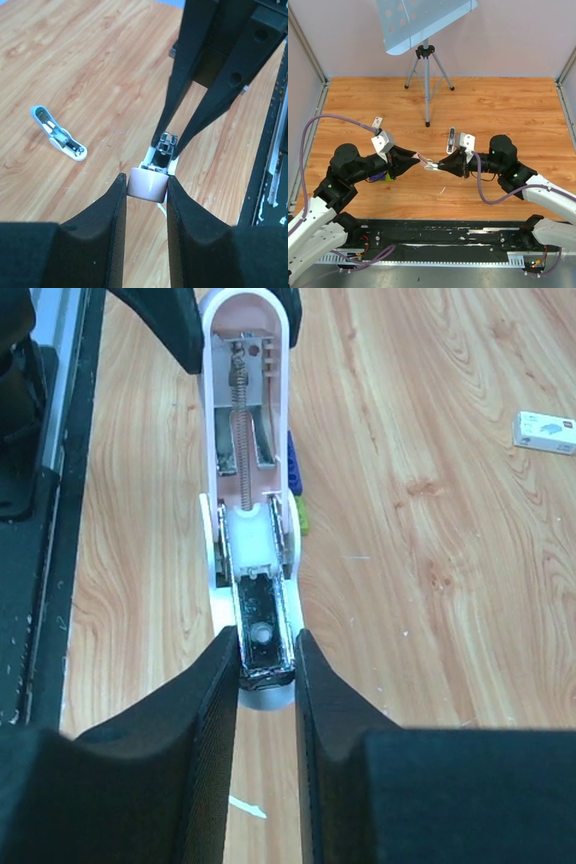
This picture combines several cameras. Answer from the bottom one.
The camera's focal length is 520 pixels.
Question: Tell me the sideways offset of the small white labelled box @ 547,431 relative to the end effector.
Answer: Roughly 24.2 cm right.

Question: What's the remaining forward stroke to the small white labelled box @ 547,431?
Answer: Around 32.4 cm forward.

